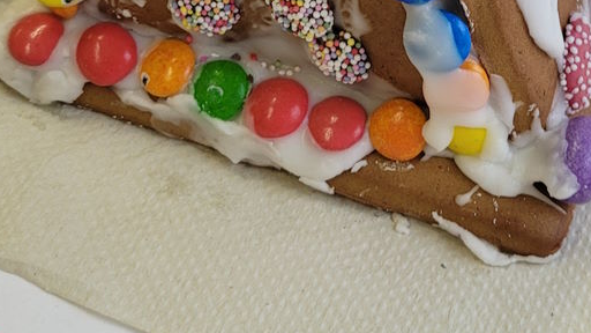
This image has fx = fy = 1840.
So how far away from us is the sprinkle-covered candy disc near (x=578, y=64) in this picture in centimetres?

44.9

